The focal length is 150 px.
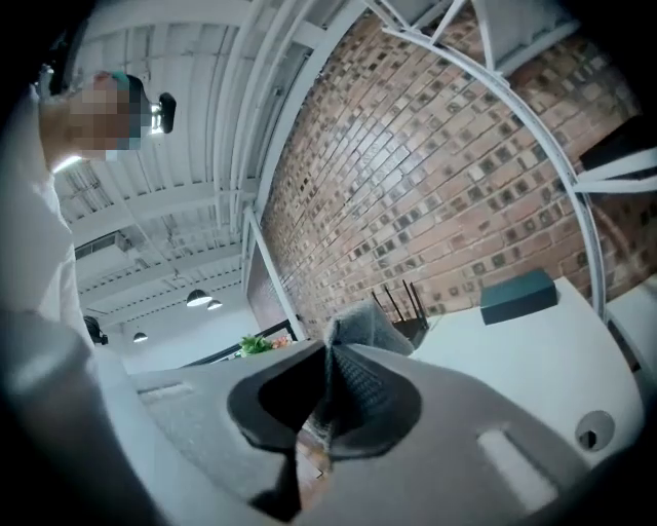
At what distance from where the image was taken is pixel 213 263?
304.3cm

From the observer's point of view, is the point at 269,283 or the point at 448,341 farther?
the point at 269,283

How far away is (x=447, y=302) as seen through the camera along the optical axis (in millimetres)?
565

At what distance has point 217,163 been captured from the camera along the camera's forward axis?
1124mm

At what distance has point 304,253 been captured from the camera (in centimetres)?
136.1

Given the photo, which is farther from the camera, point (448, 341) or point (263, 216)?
point (263, 216)

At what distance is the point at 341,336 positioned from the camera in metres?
0.106

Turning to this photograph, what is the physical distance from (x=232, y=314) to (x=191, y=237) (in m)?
2.588

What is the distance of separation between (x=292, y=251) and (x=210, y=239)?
2.356 meters

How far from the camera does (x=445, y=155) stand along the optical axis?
42.0 cm

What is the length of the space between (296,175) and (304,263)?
2.503 feet

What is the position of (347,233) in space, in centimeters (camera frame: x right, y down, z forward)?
(10.5, -18.0, 90.8)

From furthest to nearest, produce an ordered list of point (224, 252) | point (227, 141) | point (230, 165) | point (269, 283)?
point (224, 252), point (269, 283), point (230, 165), point (227, 141)

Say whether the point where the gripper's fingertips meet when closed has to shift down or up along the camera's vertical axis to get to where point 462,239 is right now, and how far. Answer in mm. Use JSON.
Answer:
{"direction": "up", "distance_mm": 142}

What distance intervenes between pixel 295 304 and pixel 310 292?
1.763 ft

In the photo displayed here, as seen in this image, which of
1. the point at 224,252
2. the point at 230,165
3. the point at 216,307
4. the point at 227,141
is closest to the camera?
the point at 227,141

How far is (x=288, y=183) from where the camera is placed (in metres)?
1.250

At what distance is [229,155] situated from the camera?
143.9 centimetres

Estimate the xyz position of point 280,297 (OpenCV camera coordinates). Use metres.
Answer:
(-0.554, 0.378, 1.686)

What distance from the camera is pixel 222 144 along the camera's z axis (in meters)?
1.253

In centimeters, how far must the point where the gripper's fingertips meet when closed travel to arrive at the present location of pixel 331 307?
120.3

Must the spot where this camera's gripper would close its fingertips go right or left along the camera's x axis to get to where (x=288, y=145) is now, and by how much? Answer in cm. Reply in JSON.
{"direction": "left", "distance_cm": 33.8}

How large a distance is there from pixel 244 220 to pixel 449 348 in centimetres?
261.1

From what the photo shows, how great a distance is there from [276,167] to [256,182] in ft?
2.891

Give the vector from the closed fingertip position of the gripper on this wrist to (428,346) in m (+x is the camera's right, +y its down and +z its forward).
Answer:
(0.352, 0.236, 0.344)

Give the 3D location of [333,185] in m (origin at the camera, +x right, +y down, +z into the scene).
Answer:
(0.020, -0.478, 0.883)

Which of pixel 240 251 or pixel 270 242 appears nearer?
pixel 270 242
